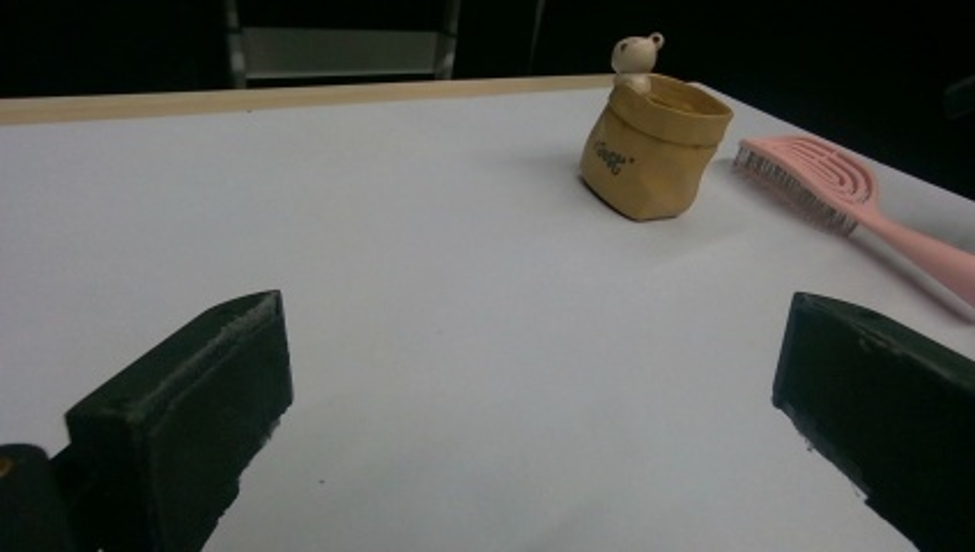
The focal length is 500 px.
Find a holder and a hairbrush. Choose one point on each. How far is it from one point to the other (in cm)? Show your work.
Holder: pixel (654, 146), depth: about 30.7 cm
Hairbrush: pixel (851, 208), depth: about 37.1 cm
Gap across the image: about 17.3 cm
Depth gap = 37.1 - 30.7 = 6.4 cm
Distance = sqrt(gap across the image^2 + depth gap^2) = sqrt(17.3^2 + 6.4^2) = 18.4 cm
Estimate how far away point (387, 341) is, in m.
0.22
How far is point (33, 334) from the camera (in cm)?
18.7
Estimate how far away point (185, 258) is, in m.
0.23
